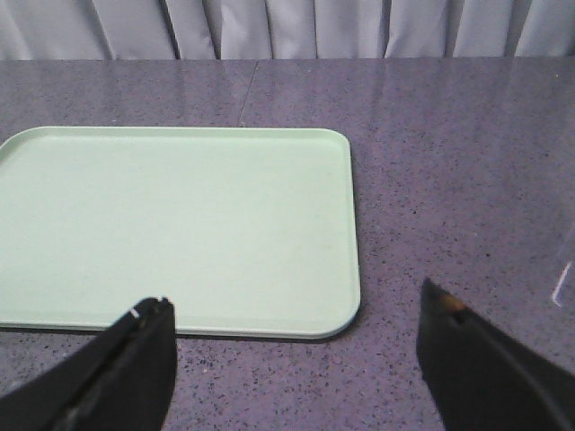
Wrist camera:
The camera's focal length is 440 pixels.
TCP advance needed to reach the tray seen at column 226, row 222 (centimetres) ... 26.2
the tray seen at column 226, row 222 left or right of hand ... left
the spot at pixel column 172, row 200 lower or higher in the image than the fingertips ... higher
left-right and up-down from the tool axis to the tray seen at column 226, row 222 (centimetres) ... 5.6 left, 8.0 down
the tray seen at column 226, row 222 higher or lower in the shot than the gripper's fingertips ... higher
